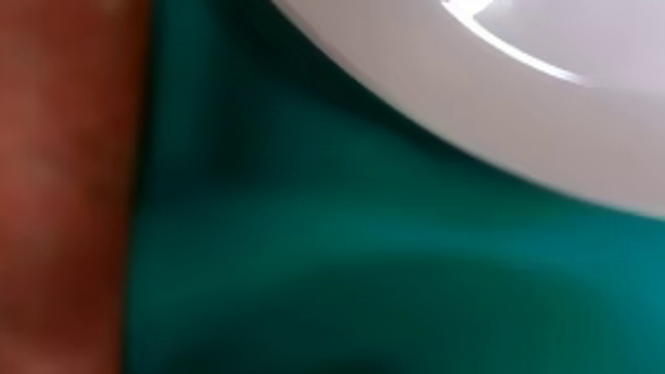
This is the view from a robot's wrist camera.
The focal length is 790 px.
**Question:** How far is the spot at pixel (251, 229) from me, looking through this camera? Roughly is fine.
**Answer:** 5 inches

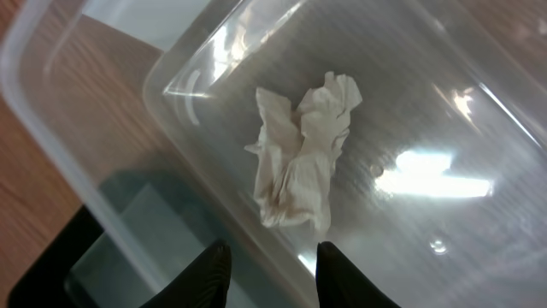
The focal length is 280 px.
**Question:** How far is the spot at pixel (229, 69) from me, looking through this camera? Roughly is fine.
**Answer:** 8 inches

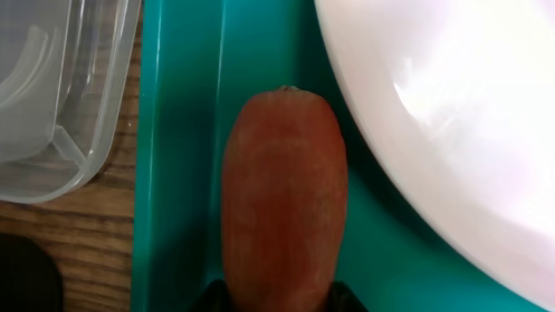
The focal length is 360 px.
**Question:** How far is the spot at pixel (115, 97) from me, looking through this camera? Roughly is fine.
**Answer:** 4 inches

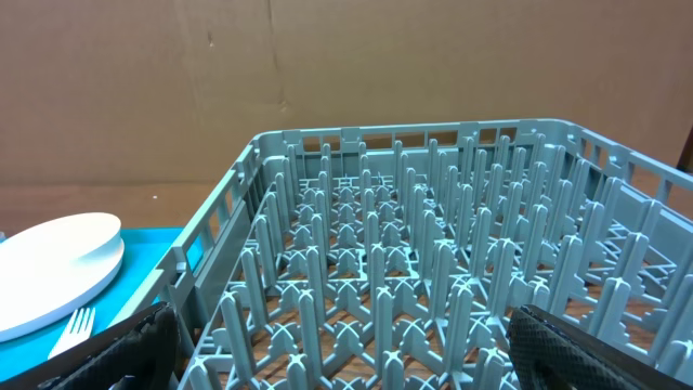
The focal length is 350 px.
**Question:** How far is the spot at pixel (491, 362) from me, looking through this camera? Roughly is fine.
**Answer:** 7 inches

